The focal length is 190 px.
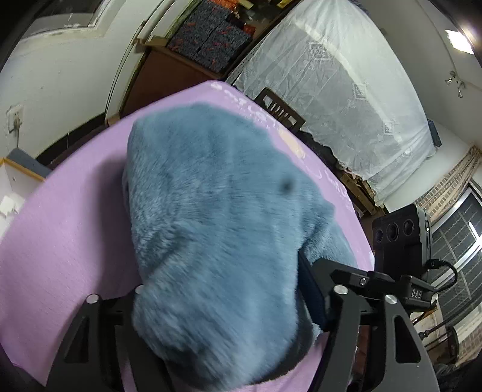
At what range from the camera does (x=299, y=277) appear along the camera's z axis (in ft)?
0.307

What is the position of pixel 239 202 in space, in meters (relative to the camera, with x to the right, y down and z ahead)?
(-0.002, -0.001, 0.099)

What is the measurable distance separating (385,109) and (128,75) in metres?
2.047

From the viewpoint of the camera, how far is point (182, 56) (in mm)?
1005

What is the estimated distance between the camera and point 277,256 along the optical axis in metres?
0.090

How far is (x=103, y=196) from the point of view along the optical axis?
0.368 ft

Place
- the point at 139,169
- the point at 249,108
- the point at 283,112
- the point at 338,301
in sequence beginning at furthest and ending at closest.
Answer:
the point at 283,112 → the point at 249,108 → the point at 139,169 → the point at 338,301

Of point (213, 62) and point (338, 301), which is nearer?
point (338, 301)

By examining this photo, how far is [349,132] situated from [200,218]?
1.541 m

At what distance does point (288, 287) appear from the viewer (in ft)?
0.274

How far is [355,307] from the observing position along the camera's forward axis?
62 millimetres

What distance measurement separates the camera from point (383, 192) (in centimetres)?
146.2

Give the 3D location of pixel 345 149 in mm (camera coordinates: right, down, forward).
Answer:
(862, -454, 1317)

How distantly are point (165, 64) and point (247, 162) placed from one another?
1398 mm

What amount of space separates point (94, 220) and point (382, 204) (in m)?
2.175

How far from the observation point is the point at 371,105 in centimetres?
103.7

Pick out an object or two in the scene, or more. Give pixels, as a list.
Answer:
- purple cloth [60,241]
- blue fleece garment [217,229]

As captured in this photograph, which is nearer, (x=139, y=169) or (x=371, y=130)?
(x=139, y=169)
